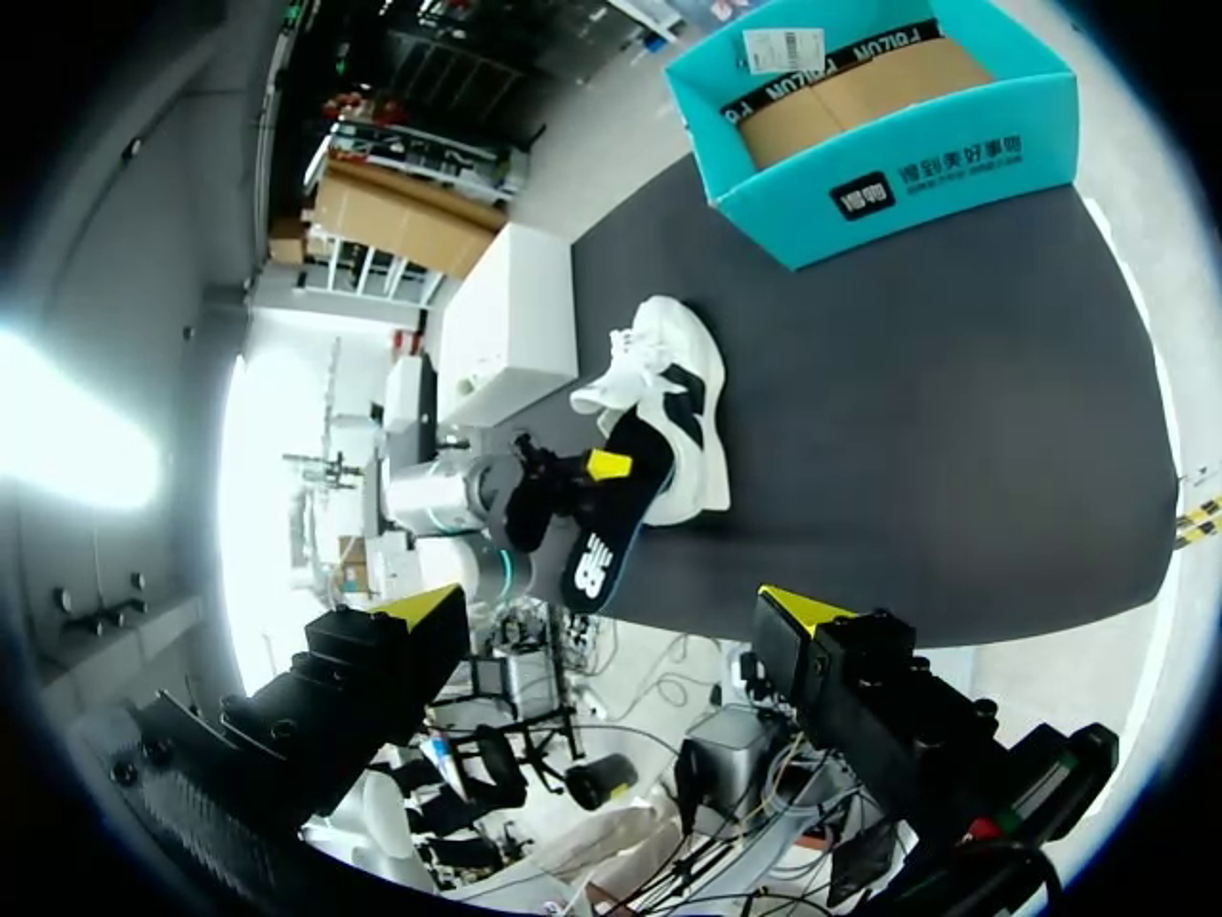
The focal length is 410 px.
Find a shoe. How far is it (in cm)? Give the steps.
Position in the image: (669, 371)
Edge pixels: (616, 330), (727, 507)
Size in the image = √((727 - 616)² + (507 - 330)²) = 209 px
Real size ≈ 25.4 cm
Depth = focal length · real size / size in the image = 410 · 25.4 / 209 = 49.8 cm
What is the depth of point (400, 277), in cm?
400.1
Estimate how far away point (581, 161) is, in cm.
224.1
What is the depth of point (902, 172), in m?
0.213
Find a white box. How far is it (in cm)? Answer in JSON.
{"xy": [506, 325], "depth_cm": 61.4}
